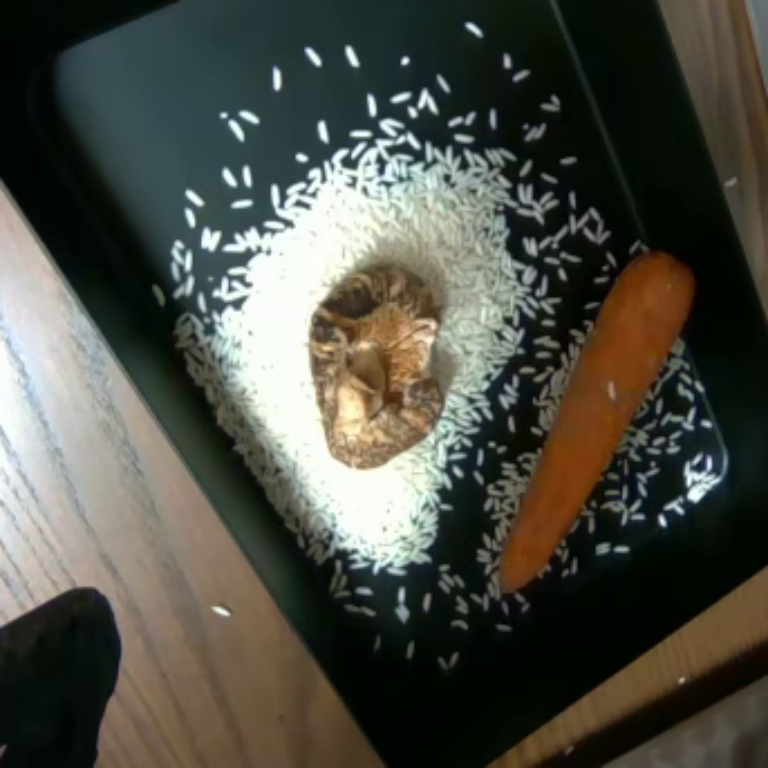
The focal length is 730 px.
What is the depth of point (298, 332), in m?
0.24
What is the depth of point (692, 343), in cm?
28.7
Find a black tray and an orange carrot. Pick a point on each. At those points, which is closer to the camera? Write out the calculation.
Black tray: at (32, 52), depth ≈ 19.9 cm
Orange carrot: at (594, 410), depth ≈ 25.5 cm
Depths: 19.9 < 25.5
Answer: black tray
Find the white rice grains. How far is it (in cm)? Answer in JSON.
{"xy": [410, 209], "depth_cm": 24.4}
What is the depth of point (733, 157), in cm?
28.3
